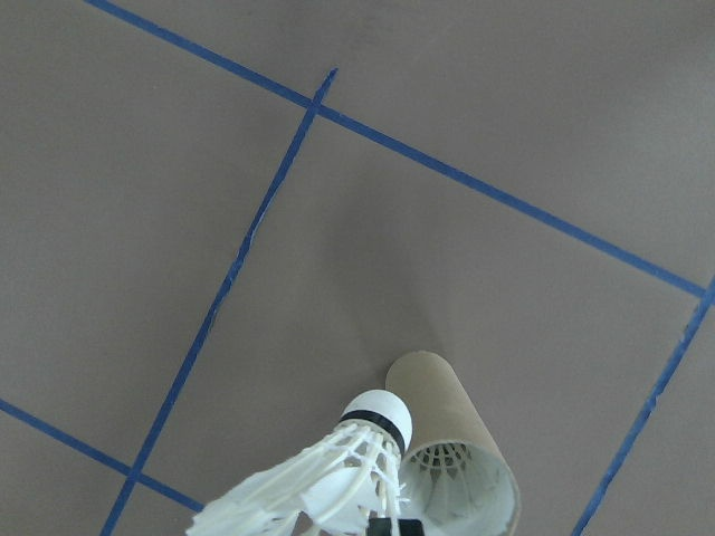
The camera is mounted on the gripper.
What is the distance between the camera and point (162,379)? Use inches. 19.9
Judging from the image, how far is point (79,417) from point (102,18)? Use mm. 383
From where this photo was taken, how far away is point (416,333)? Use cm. 49.0
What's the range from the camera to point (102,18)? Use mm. 497
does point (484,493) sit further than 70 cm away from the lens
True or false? false
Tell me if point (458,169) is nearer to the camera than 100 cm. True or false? true
